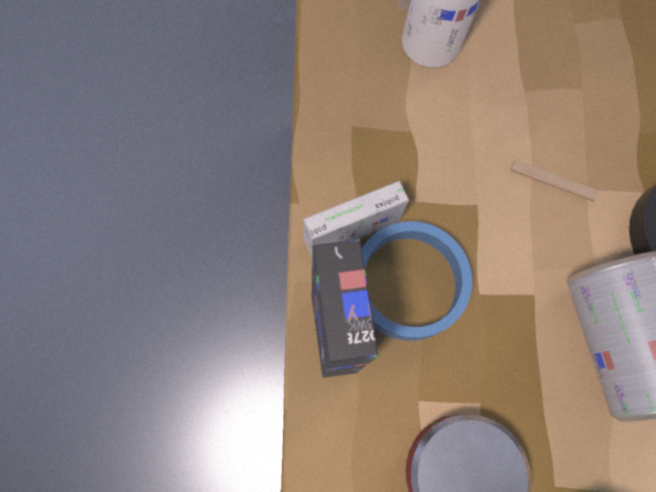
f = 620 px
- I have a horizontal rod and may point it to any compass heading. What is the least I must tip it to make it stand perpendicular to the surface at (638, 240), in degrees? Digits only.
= 0
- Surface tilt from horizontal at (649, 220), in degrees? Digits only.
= 3
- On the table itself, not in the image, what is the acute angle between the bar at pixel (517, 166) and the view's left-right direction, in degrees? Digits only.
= 21
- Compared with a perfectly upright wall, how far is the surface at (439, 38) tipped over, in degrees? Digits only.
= 0
